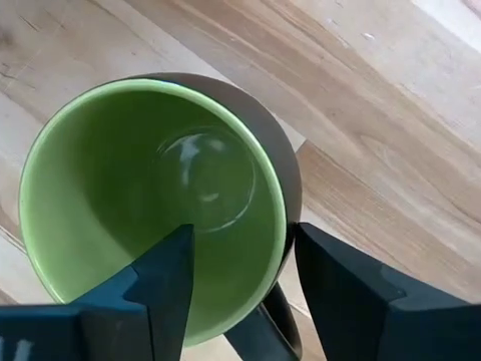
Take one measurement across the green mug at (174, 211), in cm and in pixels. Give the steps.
Actual size ≈ 7.8 cm
Edges: (26, 162), (283, 248)
Size in pixels = √((283 - 26)² + (248 - 162)²) = 271 px
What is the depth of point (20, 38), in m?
0.20
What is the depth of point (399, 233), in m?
0.19
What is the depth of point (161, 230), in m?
0.15
